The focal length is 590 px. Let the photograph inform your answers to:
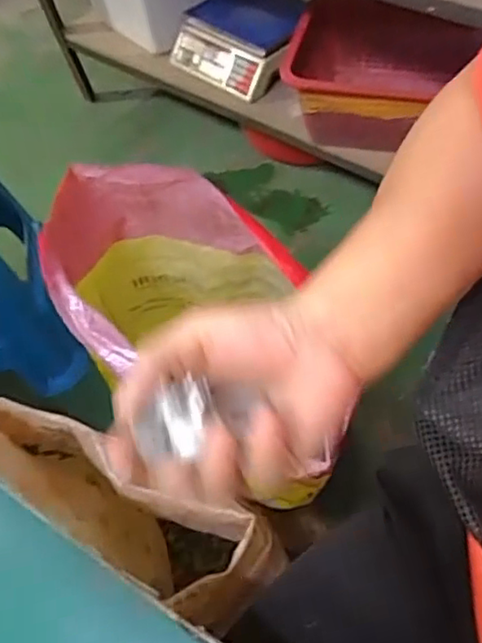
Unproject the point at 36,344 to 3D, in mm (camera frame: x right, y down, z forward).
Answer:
(-377, 41, 1188)

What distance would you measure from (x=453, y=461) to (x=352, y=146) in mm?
939

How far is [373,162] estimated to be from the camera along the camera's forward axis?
1170mm

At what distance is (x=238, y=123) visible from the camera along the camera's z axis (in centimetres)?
144.3

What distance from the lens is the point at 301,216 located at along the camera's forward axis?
1.401 m

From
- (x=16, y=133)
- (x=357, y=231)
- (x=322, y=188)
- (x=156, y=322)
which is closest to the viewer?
(x=357, y=231)

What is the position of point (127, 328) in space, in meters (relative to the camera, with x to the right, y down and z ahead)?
(-0.150, 0.008, 0.840)

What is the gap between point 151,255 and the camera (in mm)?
739

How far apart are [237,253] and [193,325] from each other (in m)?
0.414

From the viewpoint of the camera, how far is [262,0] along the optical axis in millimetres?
1415

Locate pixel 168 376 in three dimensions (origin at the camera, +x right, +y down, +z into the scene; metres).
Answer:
(-0.031, 0.024, 0.270)

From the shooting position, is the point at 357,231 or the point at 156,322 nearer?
the point at 357,231

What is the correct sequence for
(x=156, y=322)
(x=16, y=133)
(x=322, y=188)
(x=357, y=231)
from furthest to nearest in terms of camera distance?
(x=16, y=133)
(x=322, y=188)
(x=156, y=322)
(x=357, y=231)

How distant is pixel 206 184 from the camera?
0.593 metres

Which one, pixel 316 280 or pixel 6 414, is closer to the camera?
pixel 316 280

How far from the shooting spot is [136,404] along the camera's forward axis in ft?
0.877

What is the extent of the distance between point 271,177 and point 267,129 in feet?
0.535

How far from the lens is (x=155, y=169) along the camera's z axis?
585mm

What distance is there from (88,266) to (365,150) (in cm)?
65.9

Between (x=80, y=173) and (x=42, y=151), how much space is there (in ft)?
4.225

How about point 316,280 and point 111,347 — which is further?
point 111,347

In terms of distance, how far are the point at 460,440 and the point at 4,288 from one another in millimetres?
993

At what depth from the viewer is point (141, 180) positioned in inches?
23.65
